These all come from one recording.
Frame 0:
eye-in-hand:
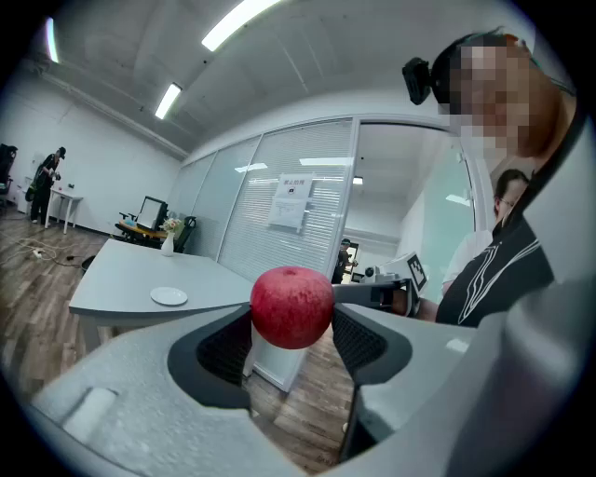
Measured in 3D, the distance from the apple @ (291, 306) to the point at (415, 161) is 362 cm.
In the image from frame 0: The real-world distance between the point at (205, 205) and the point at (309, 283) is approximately 222 cm.
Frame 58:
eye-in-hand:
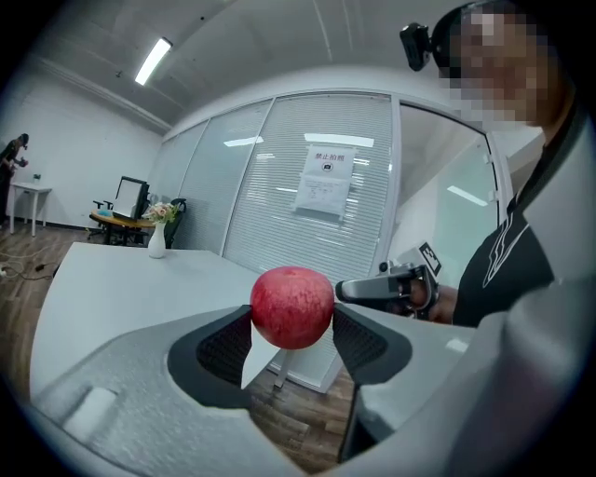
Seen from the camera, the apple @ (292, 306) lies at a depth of 9 cm.
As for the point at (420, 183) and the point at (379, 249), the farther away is the point at (420, 183).
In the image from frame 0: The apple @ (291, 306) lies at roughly 8 cm from the camera.
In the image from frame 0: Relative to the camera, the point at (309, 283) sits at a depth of 9 cm.
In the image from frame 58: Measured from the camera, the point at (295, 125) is 100 cm away.
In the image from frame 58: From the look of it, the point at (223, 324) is 7 cm from the camera.
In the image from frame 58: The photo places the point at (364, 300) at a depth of 15 cm.
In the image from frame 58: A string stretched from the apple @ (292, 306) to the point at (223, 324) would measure 5 cm.
